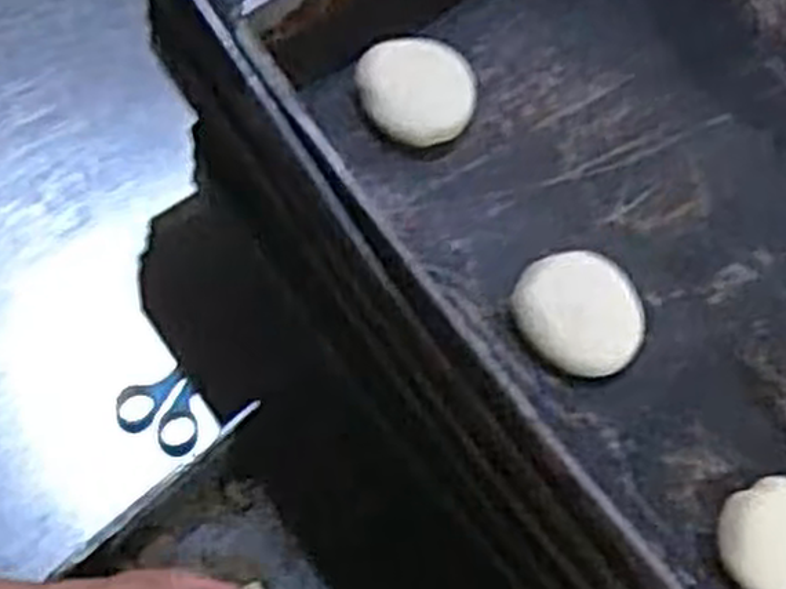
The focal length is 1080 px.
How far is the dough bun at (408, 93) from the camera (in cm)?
64.2
